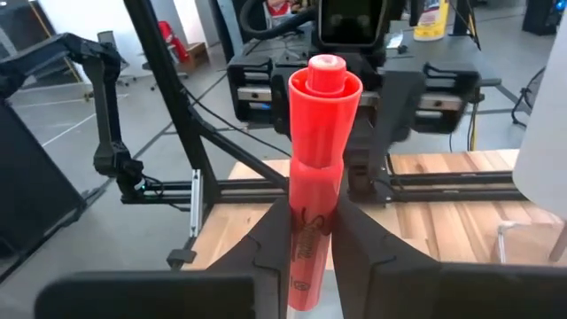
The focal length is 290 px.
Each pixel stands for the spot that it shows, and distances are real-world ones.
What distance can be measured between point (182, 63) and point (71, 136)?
6.833 ft

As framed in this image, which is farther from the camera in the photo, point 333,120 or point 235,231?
point 235,231

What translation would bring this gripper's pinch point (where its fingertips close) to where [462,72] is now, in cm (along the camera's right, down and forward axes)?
(11.4, -7.9, 8.5)

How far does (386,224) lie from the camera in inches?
22.76

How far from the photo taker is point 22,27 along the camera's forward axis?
380.4 centimetres

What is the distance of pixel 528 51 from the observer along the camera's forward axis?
348.4cm

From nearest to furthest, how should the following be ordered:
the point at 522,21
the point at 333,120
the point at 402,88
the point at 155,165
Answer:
1. the point at 333,120
2. the point at 402,88
3. the point at 155,165
4. the point at 522,21

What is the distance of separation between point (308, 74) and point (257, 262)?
0.048 meters

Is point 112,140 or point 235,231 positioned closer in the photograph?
point 235,231

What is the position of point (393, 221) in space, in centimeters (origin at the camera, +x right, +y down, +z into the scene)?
(22.9, 12.3, 58.2)

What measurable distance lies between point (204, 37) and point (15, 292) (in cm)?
440.7

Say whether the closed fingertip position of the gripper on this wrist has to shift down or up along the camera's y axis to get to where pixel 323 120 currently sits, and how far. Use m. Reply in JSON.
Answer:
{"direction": "up", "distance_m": 0.029}

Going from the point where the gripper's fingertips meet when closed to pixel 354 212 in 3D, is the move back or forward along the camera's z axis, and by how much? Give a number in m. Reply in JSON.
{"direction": "back", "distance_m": 0.018}

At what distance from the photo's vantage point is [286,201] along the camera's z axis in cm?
10.0

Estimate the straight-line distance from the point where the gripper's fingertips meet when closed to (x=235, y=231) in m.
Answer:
0.559

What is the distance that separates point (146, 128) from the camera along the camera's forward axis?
11.237 ft

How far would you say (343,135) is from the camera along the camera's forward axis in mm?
80

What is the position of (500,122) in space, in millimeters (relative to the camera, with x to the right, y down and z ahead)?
(1791, -314, 2312)

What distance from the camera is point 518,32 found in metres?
4.159

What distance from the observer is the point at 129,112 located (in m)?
4.049

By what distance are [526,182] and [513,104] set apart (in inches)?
111.08

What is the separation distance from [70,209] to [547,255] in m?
2.738

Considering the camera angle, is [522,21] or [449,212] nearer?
[449,212]

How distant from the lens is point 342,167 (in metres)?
0.090

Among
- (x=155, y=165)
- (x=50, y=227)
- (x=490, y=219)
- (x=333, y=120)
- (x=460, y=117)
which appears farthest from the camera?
(x=155, y=165)

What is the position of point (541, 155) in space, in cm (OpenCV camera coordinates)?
(30.6, -0.7, 33.3)

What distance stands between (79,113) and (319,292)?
4.968m
